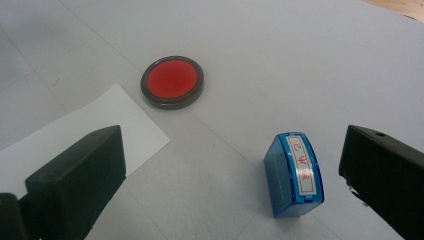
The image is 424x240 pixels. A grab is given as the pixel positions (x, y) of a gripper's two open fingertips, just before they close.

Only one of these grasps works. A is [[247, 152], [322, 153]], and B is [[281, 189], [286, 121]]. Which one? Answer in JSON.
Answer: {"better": "A", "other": "finger_hits_object"}

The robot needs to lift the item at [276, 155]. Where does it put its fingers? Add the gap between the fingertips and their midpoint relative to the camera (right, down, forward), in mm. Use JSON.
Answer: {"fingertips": [[252, 184], [326, 170]], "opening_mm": 56, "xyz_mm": [57, 42, 159]}

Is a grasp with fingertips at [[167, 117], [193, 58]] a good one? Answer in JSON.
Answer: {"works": true}

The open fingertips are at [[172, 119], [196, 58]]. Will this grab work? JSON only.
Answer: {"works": true}

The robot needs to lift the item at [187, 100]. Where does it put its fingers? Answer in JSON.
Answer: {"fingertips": [[134, 95], [211, 73]]}

